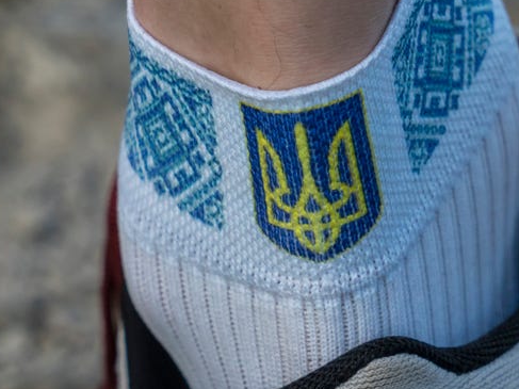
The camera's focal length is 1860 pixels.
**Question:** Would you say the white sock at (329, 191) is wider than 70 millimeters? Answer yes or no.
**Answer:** Yes

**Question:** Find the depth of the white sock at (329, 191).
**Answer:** Roughly 0.368 meters

